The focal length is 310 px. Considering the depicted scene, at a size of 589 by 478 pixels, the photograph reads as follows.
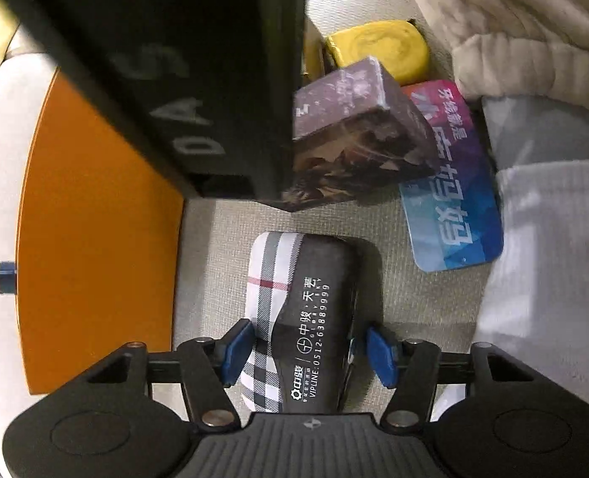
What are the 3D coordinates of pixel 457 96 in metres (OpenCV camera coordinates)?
(0.072, -0.065, 0.115)

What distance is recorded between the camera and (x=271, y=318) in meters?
0.155

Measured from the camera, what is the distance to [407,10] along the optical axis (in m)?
0.134

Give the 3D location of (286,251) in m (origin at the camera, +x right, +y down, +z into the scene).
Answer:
(-0.004, 0.006, 0.154)

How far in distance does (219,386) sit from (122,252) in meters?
0.137

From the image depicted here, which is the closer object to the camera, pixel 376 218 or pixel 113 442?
pixel 113 442

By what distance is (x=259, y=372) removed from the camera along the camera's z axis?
0.158 meters

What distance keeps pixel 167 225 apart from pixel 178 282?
4.2 centimetres

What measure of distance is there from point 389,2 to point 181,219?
19.7 centimetres

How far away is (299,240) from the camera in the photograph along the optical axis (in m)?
0.151

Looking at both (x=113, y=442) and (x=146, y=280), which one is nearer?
(x=113, y=442)

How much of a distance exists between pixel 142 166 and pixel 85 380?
0.142 meters

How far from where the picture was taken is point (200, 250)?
0.658 ft

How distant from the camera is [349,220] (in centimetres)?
15.7

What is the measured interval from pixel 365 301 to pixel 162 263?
13.6 centimetres

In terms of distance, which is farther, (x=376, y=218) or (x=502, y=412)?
(x=376, y=218)

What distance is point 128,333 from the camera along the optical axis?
0.602 ft

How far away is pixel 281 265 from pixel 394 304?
6.0cm

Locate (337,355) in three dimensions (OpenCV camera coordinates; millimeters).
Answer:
(20, 55, 139)

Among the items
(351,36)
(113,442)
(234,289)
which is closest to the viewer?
(113,442)

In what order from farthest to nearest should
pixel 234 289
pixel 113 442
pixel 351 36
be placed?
pixel 234 289 → pixel 351 36 → pixel 113 442

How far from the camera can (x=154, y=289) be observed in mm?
198

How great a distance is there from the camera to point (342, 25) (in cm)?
15.2
